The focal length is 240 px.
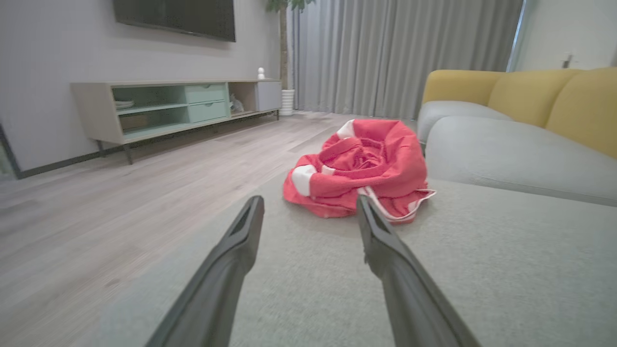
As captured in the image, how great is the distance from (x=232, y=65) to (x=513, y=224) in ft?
9.535

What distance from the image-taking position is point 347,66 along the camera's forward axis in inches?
137.79

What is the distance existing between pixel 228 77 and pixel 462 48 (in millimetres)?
2920

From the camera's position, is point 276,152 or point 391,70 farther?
point 391,70

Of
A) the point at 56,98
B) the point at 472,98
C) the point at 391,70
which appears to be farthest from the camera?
the point at 391,70

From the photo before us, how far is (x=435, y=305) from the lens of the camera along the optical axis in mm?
63

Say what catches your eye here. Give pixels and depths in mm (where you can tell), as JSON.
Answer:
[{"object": "garment", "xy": [359, 166], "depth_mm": 350}, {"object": "low TV cabinet", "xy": [168, 108]}]

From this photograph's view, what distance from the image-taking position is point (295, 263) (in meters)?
0.253

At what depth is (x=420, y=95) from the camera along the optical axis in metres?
3.276

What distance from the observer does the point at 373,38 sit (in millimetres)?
3243

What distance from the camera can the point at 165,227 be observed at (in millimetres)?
922

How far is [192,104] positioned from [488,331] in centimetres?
210.7

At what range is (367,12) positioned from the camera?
10.361 feet

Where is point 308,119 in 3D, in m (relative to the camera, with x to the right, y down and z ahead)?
(-0.002, -0.868, 3.187)

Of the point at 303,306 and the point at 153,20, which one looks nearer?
the point at 303,306

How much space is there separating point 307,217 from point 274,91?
2768 millimetres

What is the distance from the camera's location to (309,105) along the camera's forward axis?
390.3 centimetres

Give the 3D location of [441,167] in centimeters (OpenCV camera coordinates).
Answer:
(48.1, -5.8, 84.5)
